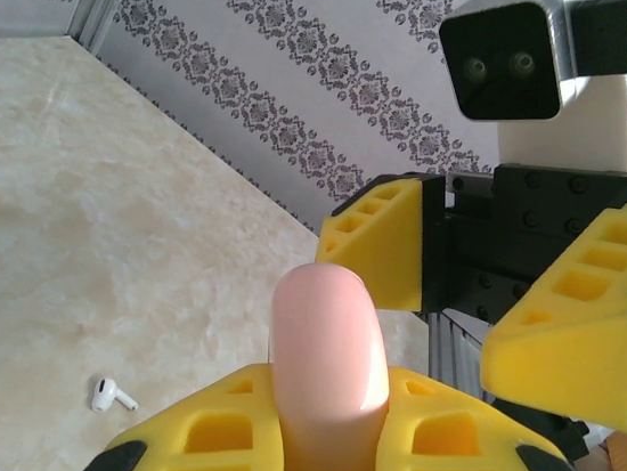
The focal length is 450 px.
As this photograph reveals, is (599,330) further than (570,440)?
No

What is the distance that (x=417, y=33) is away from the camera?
613 millimetres

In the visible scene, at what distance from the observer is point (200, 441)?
0.07 meters

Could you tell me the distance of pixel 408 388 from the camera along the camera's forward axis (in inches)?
3.22

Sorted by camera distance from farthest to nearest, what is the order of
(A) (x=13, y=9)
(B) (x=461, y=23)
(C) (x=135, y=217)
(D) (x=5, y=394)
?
(A) (x=13, y=9) → (C) (x=135, y=217) → (D) (x=5, y=394) → (B) (x=461, y=23)

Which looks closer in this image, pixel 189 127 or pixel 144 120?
pixel 144 120

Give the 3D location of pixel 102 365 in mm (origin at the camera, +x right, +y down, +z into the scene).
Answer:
(-160, 99, 344)

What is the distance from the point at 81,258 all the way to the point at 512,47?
383 millimetres

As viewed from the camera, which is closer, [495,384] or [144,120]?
[495,384]

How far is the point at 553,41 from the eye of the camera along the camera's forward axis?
5.31 inches

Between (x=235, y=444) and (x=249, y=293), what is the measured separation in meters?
0.44

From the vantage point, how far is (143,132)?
604 mm

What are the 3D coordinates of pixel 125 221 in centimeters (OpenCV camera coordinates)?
(-19.4, -1.4, 46.7)

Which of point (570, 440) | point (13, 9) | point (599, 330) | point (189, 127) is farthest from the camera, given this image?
point (189, 127)

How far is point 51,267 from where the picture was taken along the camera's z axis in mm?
377

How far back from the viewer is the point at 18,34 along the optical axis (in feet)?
2.04

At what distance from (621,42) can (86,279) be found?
1.308 feet

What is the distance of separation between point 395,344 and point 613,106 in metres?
0.50

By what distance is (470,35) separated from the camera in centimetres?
15.3

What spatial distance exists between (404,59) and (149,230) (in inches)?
16.44

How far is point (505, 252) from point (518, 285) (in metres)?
0.01

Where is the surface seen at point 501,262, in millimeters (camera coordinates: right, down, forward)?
(78, 11, 184)

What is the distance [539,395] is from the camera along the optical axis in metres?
0.10
